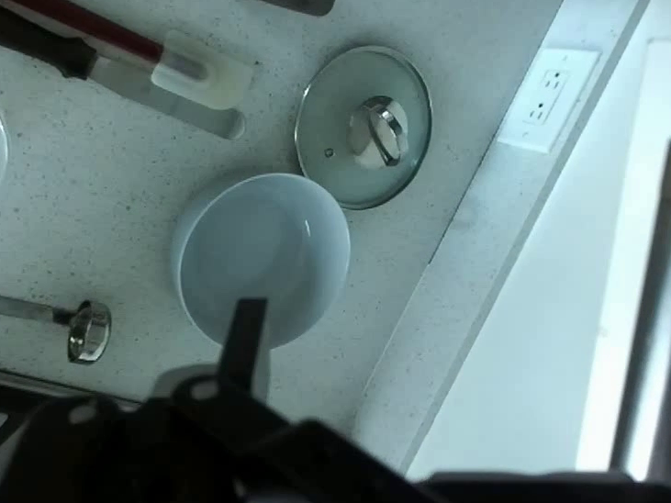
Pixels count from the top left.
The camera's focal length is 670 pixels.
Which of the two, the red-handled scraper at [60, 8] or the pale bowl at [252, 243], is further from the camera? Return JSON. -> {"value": "pale bowl"}
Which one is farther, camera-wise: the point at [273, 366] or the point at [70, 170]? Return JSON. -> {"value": "point at [273, 366]"}
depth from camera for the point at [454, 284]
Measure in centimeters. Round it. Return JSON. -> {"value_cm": 79}
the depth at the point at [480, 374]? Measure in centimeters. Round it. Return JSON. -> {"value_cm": 74}
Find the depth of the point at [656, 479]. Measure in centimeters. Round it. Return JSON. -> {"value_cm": 13}
